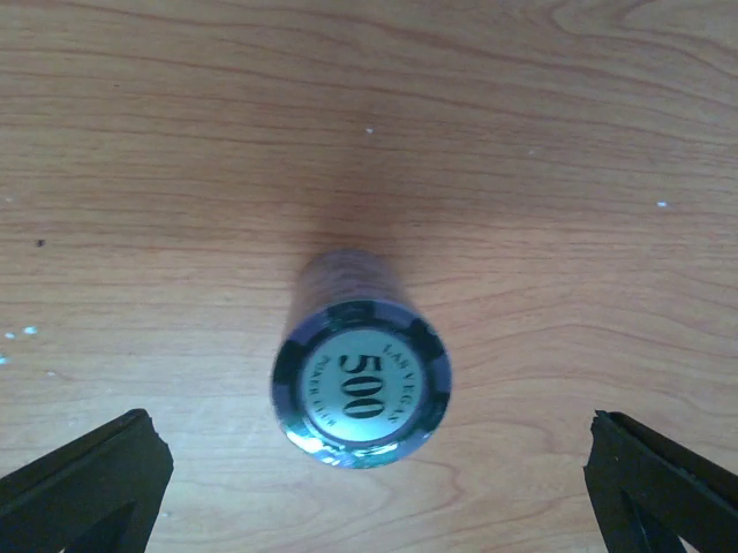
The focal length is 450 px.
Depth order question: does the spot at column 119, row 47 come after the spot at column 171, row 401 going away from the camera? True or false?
false

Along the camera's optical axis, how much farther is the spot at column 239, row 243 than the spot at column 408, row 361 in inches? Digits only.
2.3

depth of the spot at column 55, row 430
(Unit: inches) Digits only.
6.5

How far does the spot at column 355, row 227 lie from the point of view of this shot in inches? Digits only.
6.4

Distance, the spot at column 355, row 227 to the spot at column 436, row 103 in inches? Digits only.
2.0

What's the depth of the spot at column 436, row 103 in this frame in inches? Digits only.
6.1

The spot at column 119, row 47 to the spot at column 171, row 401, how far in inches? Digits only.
4.8

